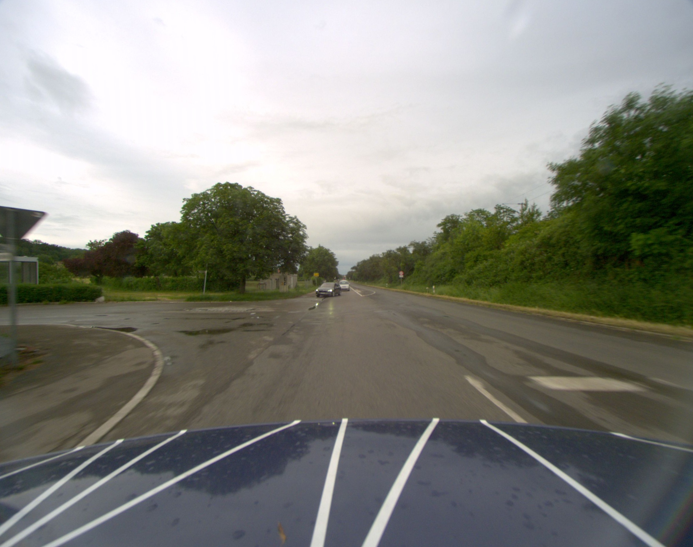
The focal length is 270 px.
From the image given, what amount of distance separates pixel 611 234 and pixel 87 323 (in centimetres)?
2178

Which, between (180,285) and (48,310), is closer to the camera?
(48,310)

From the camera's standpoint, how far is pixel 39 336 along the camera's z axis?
7.95m

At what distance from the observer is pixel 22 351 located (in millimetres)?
6328

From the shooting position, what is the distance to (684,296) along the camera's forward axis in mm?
8691

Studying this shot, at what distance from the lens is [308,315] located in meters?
12.9

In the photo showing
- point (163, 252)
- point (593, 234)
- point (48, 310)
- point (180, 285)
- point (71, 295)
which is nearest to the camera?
point (593, 234)

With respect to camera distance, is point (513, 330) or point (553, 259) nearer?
point (513, 330)

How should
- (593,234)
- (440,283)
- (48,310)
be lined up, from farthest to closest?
(440,283) → (48,310) → (593,234)

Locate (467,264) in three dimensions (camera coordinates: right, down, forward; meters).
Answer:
(13.07, -0.97, 29.06)

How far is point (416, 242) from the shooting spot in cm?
5670

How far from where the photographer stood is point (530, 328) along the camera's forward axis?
30.9ft

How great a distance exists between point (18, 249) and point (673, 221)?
64.8ft

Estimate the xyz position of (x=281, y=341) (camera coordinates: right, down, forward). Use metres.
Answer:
(-1.84, 1.94, 7.53)

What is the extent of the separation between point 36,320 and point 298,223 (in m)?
17.0

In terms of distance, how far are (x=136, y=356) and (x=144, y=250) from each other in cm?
5139

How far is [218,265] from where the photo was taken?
20844 millimetres

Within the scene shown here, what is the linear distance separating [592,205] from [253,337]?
13.7 m

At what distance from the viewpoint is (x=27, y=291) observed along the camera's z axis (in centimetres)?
1580

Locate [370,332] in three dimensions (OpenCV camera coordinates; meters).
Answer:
(0.80, 1.94, 8.78)

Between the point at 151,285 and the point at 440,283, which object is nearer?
the point at 440,283

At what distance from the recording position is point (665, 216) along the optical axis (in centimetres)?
1030

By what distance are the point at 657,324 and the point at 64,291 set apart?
2900 cm
